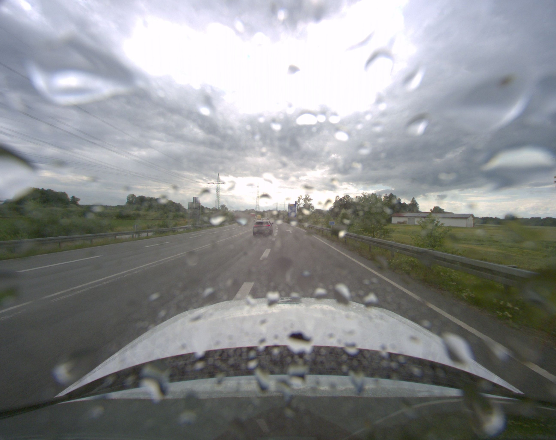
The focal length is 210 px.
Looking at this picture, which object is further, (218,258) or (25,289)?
(218,258)

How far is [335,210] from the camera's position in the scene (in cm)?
1971

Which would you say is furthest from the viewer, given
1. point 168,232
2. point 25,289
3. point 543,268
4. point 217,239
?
point 168,232

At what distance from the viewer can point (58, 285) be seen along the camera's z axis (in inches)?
206

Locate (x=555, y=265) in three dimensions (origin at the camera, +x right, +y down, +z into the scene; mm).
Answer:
(9166, 1531, 6976)

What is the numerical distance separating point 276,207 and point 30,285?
6553cm

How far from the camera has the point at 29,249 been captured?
421 inches

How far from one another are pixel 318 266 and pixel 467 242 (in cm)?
4965

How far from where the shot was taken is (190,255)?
30.8 feet

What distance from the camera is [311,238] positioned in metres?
16.3

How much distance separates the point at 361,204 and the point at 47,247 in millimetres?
26656

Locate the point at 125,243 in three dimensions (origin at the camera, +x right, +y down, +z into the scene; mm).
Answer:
(-11170, 1765, 14853)

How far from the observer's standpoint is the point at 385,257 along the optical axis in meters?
7.58

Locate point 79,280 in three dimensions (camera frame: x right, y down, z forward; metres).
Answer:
(-5.37, 1.62, 5.52)

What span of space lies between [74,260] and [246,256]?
719 centimetres

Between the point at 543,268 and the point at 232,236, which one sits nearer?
the point at 543,268

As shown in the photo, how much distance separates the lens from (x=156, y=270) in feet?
21.9

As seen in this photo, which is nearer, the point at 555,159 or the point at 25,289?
the point at 25,289

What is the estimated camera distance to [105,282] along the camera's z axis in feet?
17.6

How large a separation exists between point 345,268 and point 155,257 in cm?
791

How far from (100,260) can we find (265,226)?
463 inches

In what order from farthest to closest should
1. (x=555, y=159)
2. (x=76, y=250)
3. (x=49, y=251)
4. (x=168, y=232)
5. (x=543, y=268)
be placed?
(x=168, y=232) → (x=76, y=250) → (x=49, y=251) → (x=555, y=159) → (x=543, y=268)

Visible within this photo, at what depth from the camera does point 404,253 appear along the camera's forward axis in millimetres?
6227
